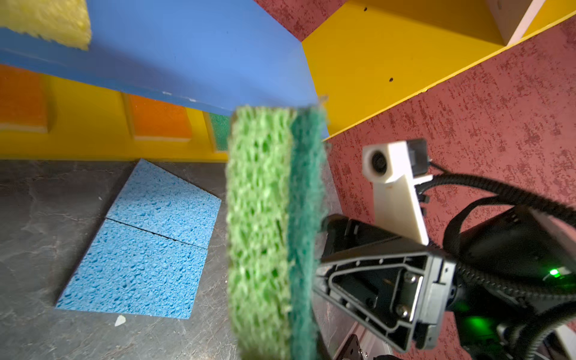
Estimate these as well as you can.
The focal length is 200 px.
distance from camera to pixel (338, 14)?
Around 376 mm.

distance from camera to pixel (522, 252)?
Around 150 mm.

distance from camera to pixel (414, 230)?
Around 154 mm.

distance from camera to pixel (508, 115)?
Around 492 mm.

